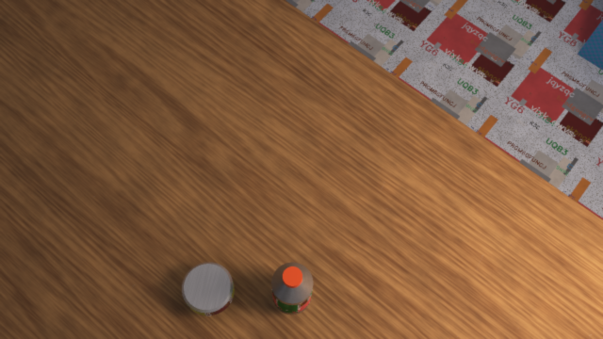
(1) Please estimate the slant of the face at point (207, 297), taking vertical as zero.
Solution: 90 deg.
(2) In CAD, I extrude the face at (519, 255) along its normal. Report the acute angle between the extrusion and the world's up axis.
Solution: 0 deg.
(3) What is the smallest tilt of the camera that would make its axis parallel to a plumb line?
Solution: 23 deg.
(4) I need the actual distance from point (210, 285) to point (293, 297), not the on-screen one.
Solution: 6 inches.
